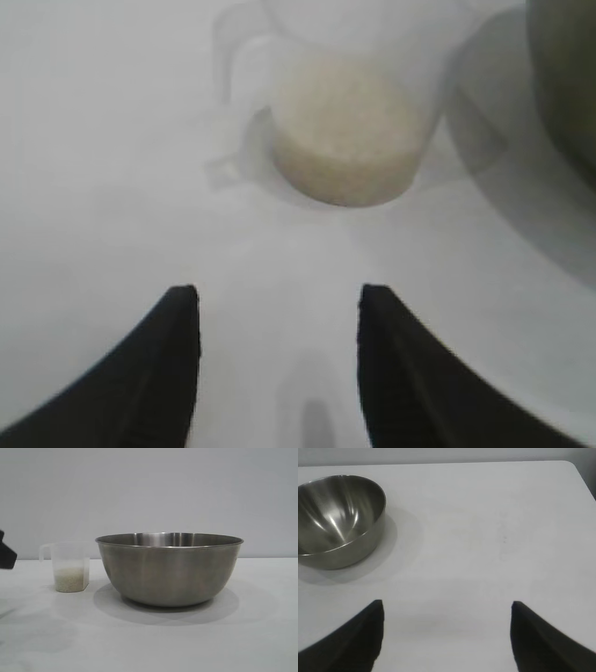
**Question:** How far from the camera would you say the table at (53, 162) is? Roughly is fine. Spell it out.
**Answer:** Twenty-four centimetres

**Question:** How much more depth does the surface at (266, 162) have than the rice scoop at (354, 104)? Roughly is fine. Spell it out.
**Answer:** Six centimetres

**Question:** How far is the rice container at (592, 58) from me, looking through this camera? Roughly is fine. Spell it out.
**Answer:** Eighteen centimetres

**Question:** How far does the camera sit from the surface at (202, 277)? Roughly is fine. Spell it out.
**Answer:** Twenty-one centimetres

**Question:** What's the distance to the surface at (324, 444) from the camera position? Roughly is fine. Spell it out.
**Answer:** Seventeen centimetres

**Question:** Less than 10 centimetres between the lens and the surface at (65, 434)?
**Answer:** Yes

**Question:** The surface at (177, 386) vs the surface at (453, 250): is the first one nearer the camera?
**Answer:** Yes

